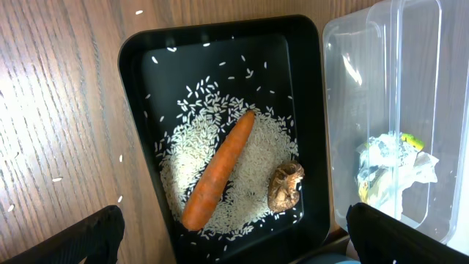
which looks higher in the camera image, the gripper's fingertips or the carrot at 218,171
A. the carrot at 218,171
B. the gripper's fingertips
A.
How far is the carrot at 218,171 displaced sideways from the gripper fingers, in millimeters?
17 mm to the left
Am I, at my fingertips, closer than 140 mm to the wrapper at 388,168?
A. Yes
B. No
B.
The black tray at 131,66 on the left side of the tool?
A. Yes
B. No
A.
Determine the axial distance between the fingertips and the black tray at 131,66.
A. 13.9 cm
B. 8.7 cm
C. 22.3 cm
A.
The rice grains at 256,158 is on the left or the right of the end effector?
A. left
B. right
B.
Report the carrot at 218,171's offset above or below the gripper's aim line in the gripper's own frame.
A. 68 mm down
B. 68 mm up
A.
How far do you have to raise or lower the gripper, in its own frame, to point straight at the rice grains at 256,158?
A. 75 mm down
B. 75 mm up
A.
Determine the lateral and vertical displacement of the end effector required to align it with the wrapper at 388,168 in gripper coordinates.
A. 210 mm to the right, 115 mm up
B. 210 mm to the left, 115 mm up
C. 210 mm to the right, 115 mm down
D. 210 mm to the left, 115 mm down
C.
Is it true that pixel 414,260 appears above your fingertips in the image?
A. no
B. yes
A.
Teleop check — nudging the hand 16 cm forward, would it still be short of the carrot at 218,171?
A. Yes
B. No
B.
